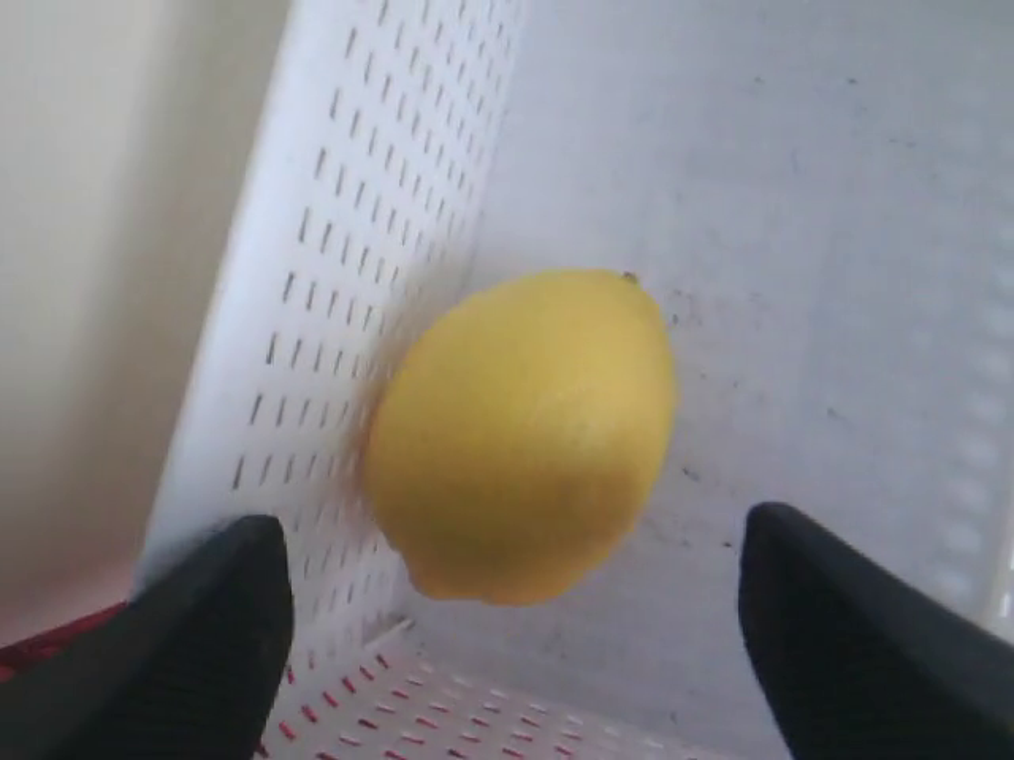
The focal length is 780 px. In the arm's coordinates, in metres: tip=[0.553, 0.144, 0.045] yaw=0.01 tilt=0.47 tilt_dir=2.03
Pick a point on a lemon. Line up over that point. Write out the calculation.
Lemon: pixel (523, 428)
Where the gripper would land: (528, 552)
Error right in the picture ≈ -0.001 m
Error up in the picture ≈ 0.021 m
Picture right, in the arm's axes = (cos(yaw), sin(yaw)) = (cos(0.01), sin(0.01)) = (1.000, 0.010)
Picture up, in the arm's axes = (-sin(yaw), cos(yaw)) = (-0.010, 1.000)
Move = error right × picture right + error up × picture up = -0.001 × (1.000, 0.010) + 0.021 × (-0.010, 1.000) = (-0.001, 0.021) m
Goal = tip + move = (0.553, 0.144) + (-0.001, 0.021) = (0.552, 0.165) m
Length of the move = √((-0.001)² + 0.021²) = 0.021 m
Lined up to begin with (within 0.02 m)? 0.021 ≥ 0.02, so no
